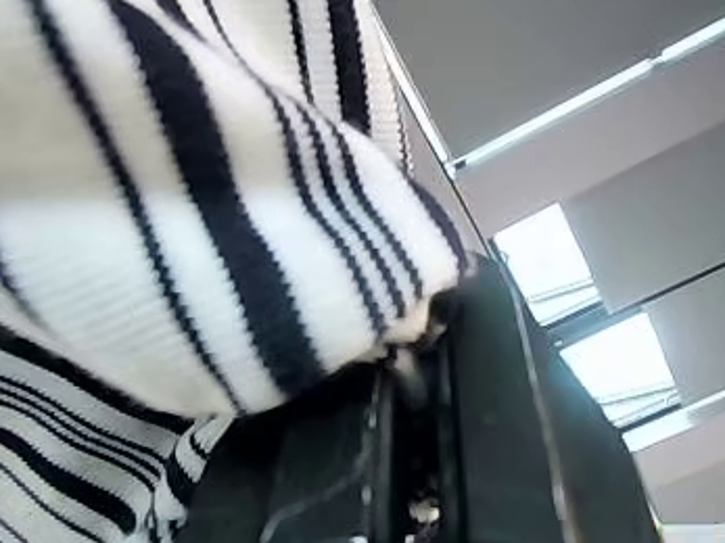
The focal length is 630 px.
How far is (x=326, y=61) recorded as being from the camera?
8.4 centimetres

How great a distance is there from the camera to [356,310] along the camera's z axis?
62 mm

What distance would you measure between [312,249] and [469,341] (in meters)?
0.019

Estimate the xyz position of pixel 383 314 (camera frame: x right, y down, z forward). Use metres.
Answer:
(0.002, 0.004, 0.064)

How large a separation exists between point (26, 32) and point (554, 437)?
62 millimetres

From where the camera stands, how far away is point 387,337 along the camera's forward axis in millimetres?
65

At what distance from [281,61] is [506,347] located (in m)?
0.047

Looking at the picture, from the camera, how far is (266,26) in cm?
8.2

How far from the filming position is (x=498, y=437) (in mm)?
58

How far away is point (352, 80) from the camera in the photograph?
0.085 metres

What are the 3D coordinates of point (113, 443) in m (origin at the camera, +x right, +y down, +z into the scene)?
(-0.041, 0.029, 0.114)

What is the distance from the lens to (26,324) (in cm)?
6.5

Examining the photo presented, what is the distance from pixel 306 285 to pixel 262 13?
41 mm

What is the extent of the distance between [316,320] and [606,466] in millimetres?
30

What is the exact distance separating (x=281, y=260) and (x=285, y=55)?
35 mm

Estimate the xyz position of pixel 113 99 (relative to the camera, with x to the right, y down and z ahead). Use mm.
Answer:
(-23, -16, 61)

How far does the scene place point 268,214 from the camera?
0.202 ft

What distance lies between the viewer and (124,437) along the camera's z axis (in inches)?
4.49
